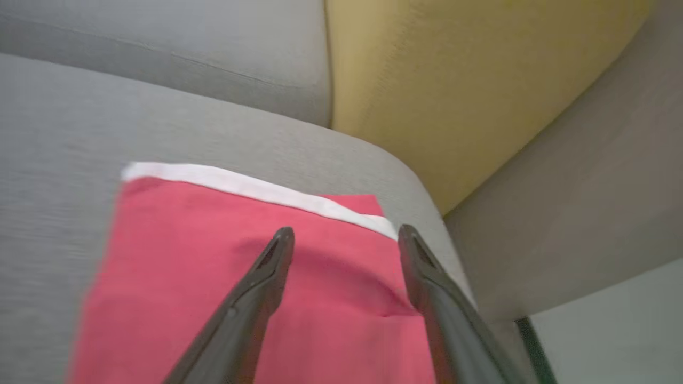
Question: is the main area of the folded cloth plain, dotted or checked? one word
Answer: plain

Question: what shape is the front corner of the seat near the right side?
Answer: It's rounded.

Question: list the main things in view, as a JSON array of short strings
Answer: ["grey sofa", "yellow cushion", "folded fabric", "gripper fingers"]

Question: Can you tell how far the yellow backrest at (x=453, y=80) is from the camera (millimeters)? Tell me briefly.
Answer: The yellow backrest at (x=453, y=80) has a depth from the camera of 325 millimetres.

